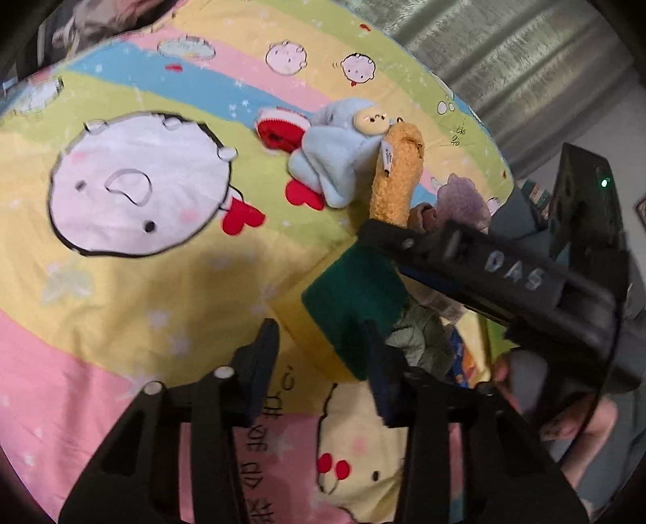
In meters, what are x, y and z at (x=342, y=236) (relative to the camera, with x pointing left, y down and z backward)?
(-0.017, -0.024, -0.214)

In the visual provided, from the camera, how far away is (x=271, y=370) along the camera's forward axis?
0.094 m

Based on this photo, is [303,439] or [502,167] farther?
[502,167]

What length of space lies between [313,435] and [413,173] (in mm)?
186

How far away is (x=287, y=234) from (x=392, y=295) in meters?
0.088

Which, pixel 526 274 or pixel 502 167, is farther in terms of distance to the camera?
pixel 502 167

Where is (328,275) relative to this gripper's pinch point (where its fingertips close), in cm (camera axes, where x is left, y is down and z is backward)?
(-0.3, -2.8, -0.5)

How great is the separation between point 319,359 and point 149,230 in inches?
5.04

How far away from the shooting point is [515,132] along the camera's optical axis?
2.711 feet

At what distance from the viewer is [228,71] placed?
25.2 centimetres

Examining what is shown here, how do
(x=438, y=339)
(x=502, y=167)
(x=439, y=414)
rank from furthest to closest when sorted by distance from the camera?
1. (x=502, y=167)
2. (x=438, y=339)
3. (x=439, y=414)

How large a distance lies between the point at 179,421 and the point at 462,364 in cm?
22.7

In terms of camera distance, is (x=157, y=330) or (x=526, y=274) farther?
(x=157, y=330)

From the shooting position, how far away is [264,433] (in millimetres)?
106

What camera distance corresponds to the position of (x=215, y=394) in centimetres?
6.5

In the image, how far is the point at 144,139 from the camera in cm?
13.9

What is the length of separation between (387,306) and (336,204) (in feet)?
0.338

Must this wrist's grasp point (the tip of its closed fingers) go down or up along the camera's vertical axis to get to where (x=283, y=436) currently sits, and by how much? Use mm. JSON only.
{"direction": "down", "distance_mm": 60}

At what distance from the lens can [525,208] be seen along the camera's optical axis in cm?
71.8

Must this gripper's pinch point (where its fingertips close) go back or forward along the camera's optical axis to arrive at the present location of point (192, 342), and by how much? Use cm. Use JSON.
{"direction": "back", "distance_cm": 2.0}

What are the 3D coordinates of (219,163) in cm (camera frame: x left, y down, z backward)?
(8.3, -8.0, -17.4)

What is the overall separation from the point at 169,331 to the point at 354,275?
110 mm

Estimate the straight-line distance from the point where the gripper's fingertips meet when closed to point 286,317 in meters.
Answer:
0.023

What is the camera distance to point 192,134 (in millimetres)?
170

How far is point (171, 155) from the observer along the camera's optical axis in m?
0.150

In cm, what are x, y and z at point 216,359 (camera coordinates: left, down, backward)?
(5.6, 5.0, -11.4)

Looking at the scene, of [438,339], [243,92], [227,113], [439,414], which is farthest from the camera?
[243,92]
